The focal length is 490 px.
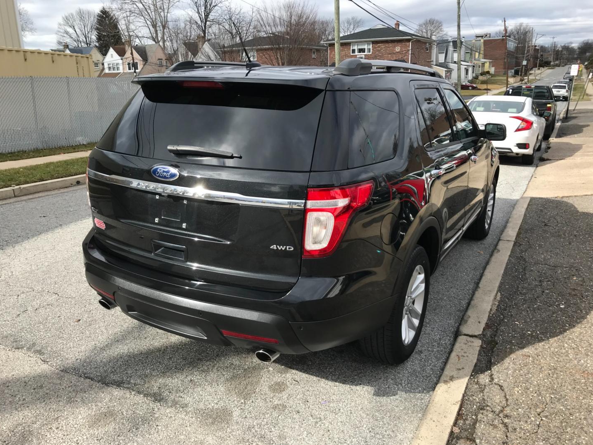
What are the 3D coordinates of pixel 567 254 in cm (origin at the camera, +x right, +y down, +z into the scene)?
(295, 34, 536)

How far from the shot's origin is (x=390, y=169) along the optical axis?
2828 mm

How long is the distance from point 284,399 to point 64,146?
14557mm

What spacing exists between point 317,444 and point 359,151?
156 cm

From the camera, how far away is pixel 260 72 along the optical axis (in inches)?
108

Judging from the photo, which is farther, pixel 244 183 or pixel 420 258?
pixel 420 258

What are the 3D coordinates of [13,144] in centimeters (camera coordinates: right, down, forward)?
(-783, -215, 1369)

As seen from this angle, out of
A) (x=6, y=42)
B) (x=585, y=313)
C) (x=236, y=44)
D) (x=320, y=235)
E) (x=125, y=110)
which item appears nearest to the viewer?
(x=320, y=235)

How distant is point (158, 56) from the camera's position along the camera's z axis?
59725 mm

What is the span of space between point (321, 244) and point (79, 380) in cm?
185

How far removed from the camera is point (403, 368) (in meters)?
3.29

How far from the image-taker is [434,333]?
3750 mm

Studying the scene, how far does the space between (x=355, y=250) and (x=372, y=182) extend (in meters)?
0.37

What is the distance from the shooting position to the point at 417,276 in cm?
329

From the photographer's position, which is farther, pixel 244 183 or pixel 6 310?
pixel 6 310

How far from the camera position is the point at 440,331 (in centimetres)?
378

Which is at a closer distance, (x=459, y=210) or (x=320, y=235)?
(x=320, y=235)

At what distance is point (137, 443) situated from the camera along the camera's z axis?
2.57 meters

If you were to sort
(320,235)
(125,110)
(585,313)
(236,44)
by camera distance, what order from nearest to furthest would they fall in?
(320,235) → (125,110) → (585,313) → (236,44)

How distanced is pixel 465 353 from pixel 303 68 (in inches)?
87.0

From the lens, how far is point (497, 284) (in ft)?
14.8

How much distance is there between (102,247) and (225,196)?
1.15 metres

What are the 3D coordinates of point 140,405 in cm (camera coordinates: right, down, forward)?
(-91, 106, 287)
